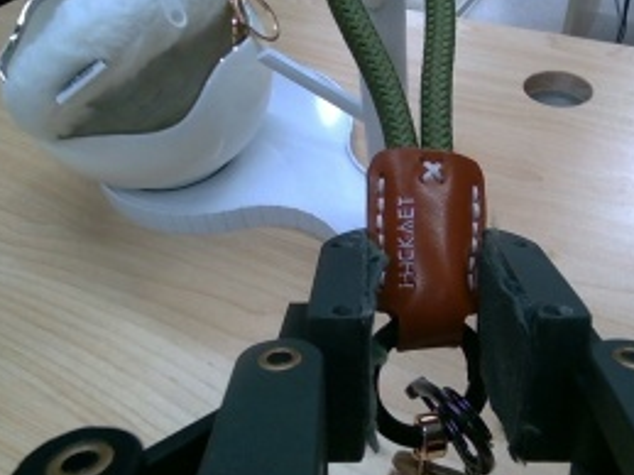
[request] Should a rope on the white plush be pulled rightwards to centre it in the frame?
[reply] yes
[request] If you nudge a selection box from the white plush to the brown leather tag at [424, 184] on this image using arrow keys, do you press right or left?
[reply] right
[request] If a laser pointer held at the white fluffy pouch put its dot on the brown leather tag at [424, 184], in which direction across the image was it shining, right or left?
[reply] right
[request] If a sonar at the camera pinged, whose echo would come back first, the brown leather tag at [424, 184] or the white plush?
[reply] the brown leather tag
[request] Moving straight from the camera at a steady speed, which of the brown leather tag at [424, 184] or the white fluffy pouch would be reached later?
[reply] the white fluffy pouch
